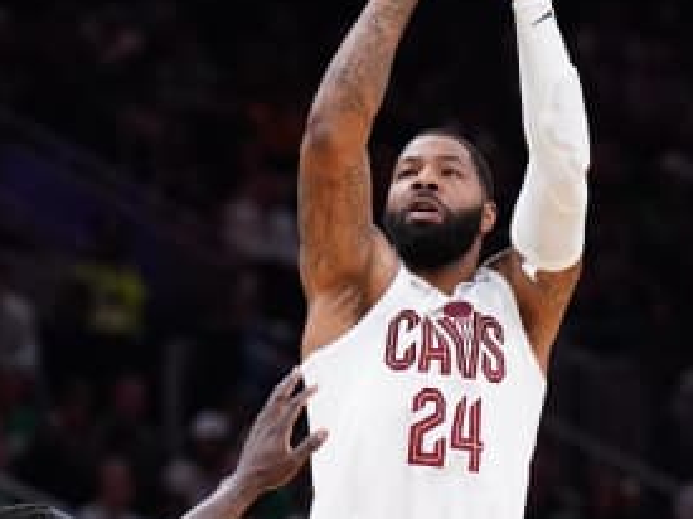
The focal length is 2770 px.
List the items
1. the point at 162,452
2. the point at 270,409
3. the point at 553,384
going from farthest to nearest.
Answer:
the point at 553,384
the point at 162,452
the point at 270,409

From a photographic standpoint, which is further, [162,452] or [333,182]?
[162,452]

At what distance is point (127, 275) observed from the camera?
719 inches

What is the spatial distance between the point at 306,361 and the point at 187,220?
1433 centimetres

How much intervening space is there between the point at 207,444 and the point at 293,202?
5.23 meters

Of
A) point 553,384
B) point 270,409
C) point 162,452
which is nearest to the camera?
point 270,409

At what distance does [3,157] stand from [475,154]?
14835mm

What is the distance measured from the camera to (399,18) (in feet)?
21.4

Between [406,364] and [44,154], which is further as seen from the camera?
[44,154]

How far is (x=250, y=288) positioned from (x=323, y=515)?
1208 cm

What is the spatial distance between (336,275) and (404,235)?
0.62 feet

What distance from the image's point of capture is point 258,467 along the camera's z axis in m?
5.99

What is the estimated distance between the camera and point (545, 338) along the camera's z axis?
21.9ft

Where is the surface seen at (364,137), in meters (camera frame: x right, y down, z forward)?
(0.04, -0.28, 6.42)

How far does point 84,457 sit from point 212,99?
7869mm

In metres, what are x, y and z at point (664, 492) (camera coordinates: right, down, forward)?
(2.19, 1.61, 19.05)

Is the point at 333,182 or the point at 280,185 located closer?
the point at 333,182

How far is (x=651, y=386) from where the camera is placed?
1970cm

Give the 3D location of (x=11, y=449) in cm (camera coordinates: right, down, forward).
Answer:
(-179, 102, 1486)

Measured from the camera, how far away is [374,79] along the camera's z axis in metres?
6.44

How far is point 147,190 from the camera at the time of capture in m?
20.9

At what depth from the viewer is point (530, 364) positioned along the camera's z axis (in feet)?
21.6

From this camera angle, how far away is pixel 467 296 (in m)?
6.57
